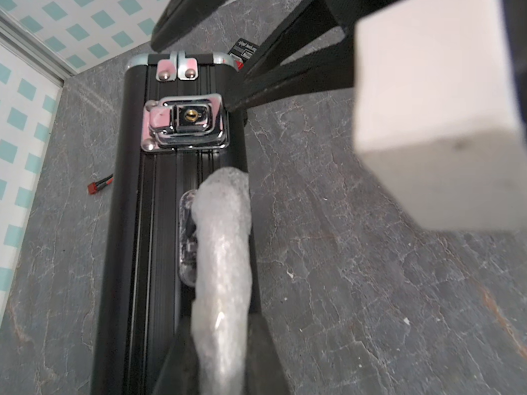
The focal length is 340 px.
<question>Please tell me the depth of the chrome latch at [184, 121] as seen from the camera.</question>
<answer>~153 mm</answer>
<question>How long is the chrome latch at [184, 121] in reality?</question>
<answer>~40 mm</answer>
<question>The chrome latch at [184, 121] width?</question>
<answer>~25 mm</answer>
